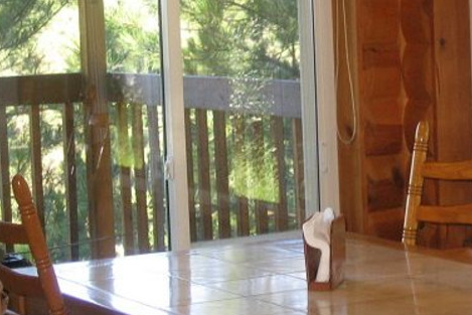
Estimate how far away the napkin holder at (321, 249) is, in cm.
263.9
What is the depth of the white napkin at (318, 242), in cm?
263.5
